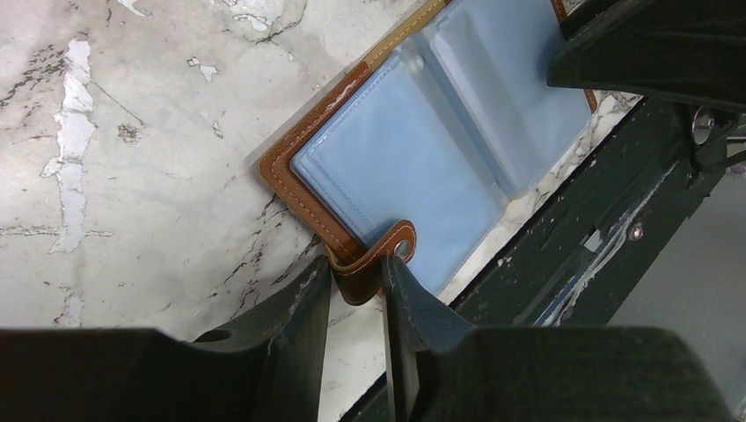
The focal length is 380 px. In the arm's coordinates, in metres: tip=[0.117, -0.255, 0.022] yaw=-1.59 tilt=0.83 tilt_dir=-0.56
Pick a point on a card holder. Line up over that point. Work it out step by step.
Card holder: pixel (369, 170)
Going straight down, the gripper lands at: (358, 263)
Offset right in the image ~ 0.005 m
Offset up in the image ~ 0.036 m
Image right, in the arm's axes = (cos(yaw), sin(yaw)) = (cos(-1.59), sin(-1.59)) = (-0.019, -1.000)
Image up, in the arm's axes = (-sin(yaw), cos(yaw)) = (1.000, -0.019)
Move = offset right * image right + offset up * image up = 0.005 * (-0.019, -1.000) + 0.036 * (1.000, -0.019) = (0.036, -0.006) m
Target = tip + move = (0.117, -0.255) + (0.036, -0.006) = (0.153, -0.261) m
Distance to move = sqrt(0.036**2 + (-0.006)**2) = 0.036 m
Lined up already (within 0.02 m)? 0.036 >= 0.02, so no
